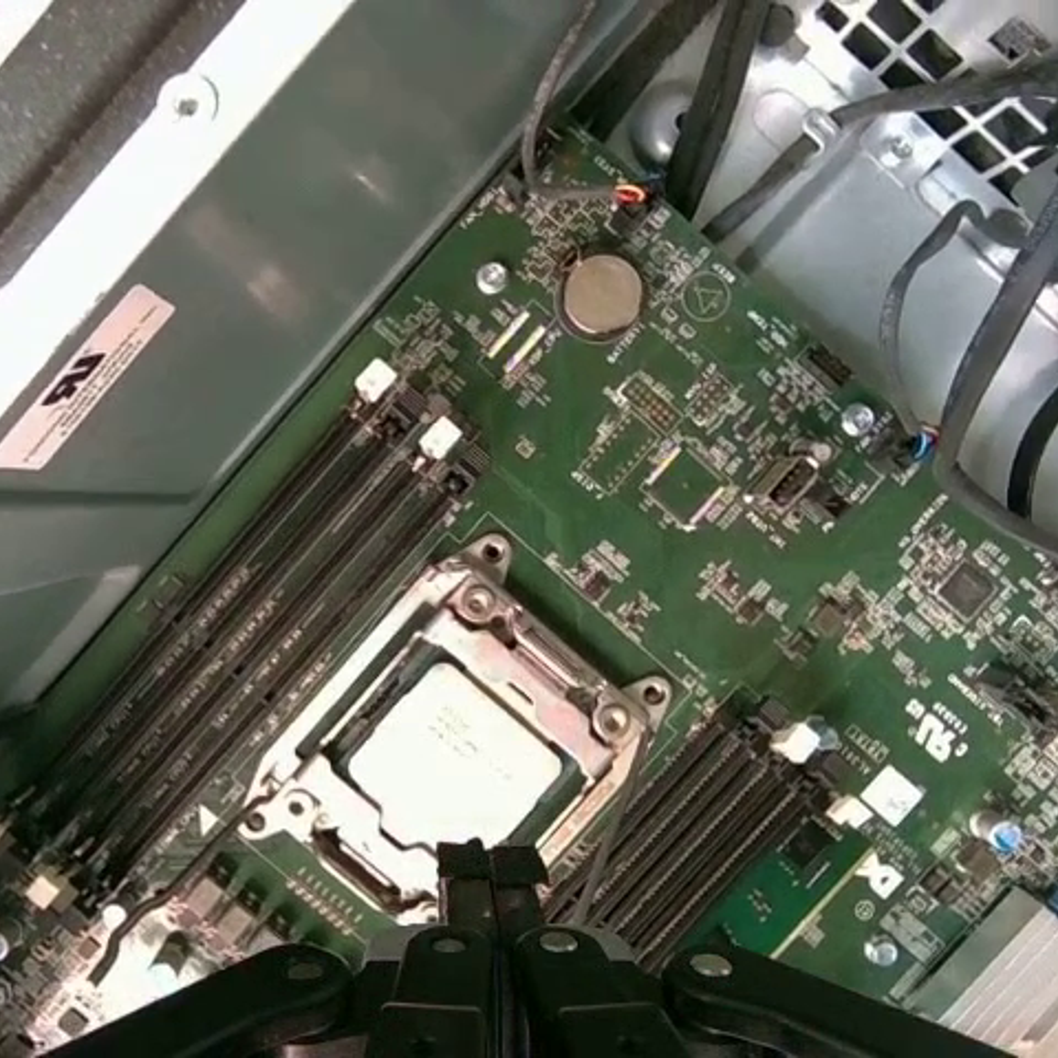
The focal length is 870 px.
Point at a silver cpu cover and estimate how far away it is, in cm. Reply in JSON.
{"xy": [463, 726], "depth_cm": 21.9}
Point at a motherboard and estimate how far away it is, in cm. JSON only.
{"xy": [591, 549], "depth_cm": 22.5}
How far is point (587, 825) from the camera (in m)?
0.23
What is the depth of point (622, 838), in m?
0.22
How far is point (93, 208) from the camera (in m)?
0.07
